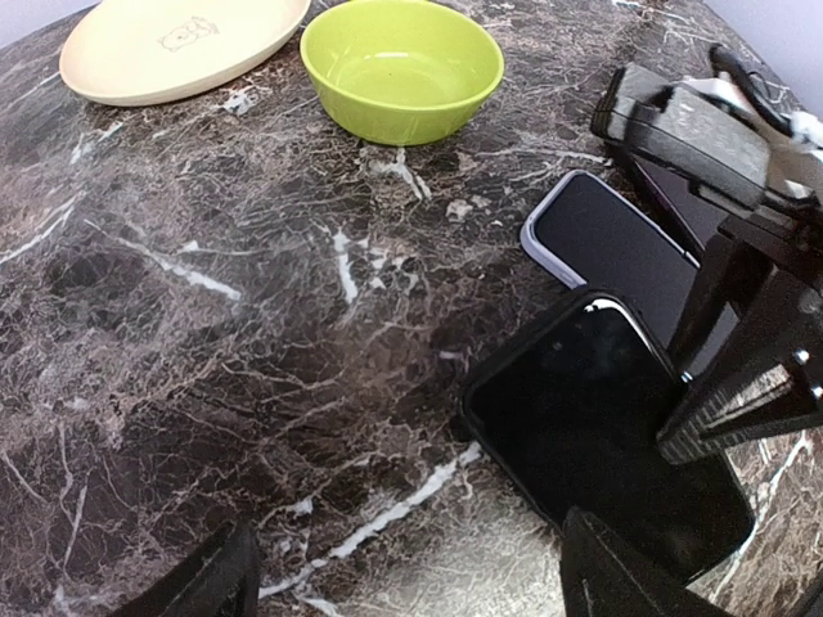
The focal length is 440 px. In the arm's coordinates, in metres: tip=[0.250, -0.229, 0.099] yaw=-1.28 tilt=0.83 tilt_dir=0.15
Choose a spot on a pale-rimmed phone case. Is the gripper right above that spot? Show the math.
Pale-rimmed phone case: at (548, 232)
Spot straight below the gripper: (379, 520)
Error right in the picture ≈ 0.086 m
Error up in the picture ≈ 0.137 m
Picture right, in the arm's axes = (cos(yaw), sin(yaw)) = (cos(-1.28), sin(-1.28)) = (0.287, -0.958)
Picture up, in the arm's axes = (-sin(yaw), cos(yaw)) = (0.958, 0.287)
Move = error right × picture right + error up × picture up = 0.086 × (0.287, -0.958) + 0.137 × (0.958, 0.287) = (0.156, -0.043) m
Goal = tip + move = (0.250, -0.229) + (0.156, -0.043) = (0.406, -0.272) m
Distance to move = √(0.156² + (-0.043)²) = 0.162 m
Lined up (within 0.02 m)? 0.162 ≥ 0.02, so no
